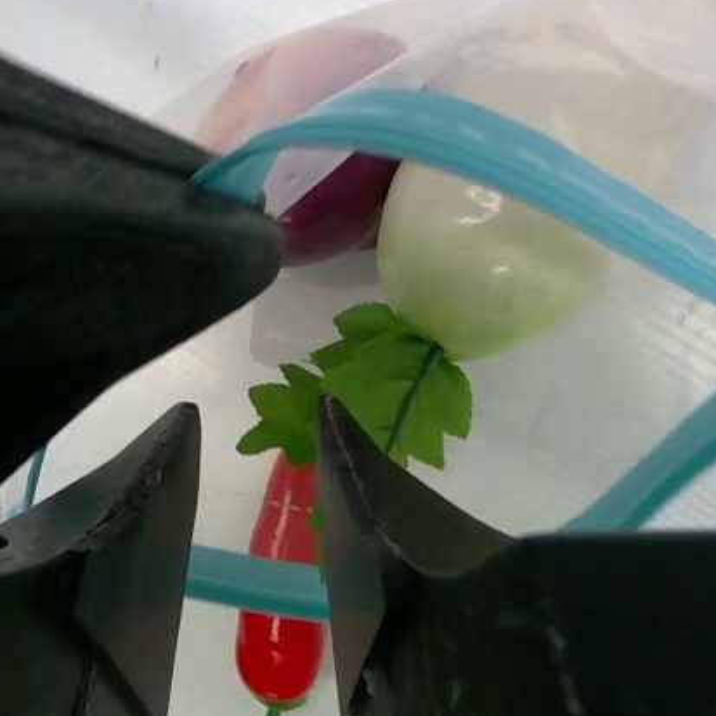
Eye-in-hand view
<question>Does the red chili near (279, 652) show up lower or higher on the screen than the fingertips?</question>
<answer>The red chili near (279, 652) is lower in the image.</answer>
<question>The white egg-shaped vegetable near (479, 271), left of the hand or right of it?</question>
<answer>Easy: right.</answer>
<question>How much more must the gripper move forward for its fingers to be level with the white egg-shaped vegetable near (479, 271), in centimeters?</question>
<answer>2.9 cm ahead.</answer>
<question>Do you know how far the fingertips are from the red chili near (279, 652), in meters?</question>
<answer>Distance is 0.124 m.</answer>
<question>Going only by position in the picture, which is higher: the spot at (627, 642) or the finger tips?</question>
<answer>The finger tips are higher in the picture.</answer>
